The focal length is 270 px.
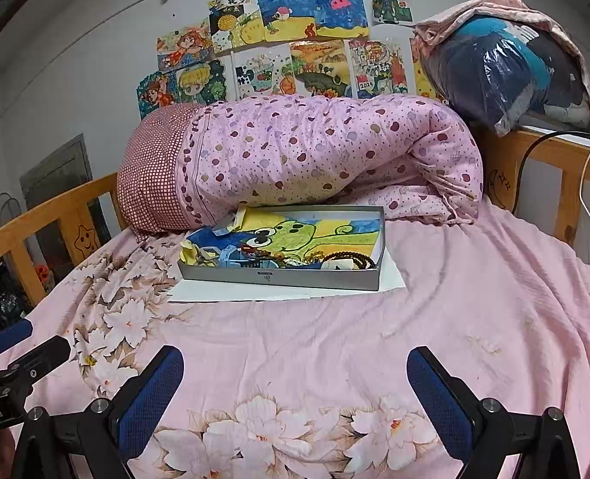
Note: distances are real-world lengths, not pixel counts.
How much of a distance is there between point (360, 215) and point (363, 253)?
13.6 centimetres

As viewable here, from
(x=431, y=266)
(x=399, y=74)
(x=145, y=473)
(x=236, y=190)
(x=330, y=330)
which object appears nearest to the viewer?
(x=145, y=473)

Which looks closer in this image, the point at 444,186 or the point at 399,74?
the point at 444,186

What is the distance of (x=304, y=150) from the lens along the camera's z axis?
0.518m

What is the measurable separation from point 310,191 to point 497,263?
385 millimetres

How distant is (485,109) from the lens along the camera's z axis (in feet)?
1.301

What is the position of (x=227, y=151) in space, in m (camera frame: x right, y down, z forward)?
(-0.151, -0.204, 0.576)

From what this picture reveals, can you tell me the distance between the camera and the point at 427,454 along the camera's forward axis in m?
0.131

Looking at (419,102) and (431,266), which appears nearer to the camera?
(431,266)

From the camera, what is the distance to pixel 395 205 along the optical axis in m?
0.536

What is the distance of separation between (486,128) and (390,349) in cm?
56.8

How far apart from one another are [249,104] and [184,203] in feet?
1.046

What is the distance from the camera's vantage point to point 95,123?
45.06 inches

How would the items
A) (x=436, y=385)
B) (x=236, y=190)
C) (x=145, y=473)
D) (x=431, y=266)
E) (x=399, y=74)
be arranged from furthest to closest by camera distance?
(x=399, y=74)
(x=236, y=190)
(x=431, y=266)
(x=145, y=473)
(x=436, y=385)

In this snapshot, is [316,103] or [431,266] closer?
[431,266]

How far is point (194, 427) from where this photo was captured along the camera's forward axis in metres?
0.188

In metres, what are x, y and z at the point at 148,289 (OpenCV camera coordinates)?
(-0.271, 0.086, 0.436)

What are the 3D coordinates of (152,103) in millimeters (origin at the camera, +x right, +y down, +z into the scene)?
(-727, -730, 1126)

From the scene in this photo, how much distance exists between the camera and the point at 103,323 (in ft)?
1.127

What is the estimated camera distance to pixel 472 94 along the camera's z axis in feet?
1.371

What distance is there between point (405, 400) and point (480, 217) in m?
0.434

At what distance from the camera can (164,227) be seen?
0.664m

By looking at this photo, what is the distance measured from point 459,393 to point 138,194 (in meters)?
0.732
